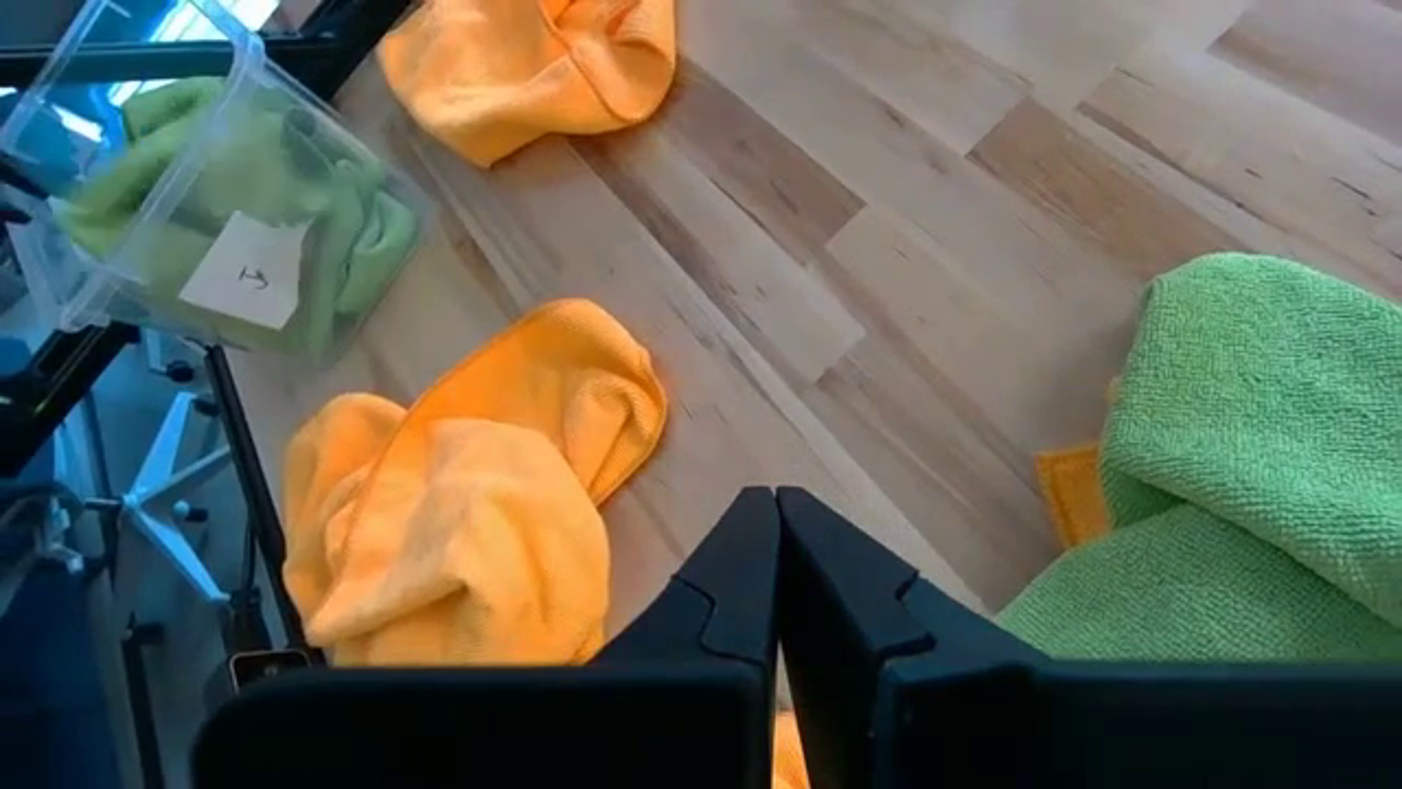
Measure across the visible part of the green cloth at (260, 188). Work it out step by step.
Real span ≈ 14.4 cm
Edge pixels: (166, 320), (313, 116)
Apparent span = √((313 - 166)² + (320 - 116)²) = 251 px
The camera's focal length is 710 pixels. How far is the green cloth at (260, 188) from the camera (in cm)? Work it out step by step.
Distance from the camera = focal length × real span / apparent span = 710 × 14.4 / 251 = 40.7 cm
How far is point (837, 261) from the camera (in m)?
0.344
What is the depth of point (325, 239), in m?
0.454
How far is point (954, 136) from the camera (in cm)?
33.5
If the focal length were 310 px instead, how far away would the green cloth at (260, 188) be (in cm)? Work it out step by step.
Distance from the camera = focal length × real span / apparent span = 310 × 14.4 / 251 = 17.8 cm
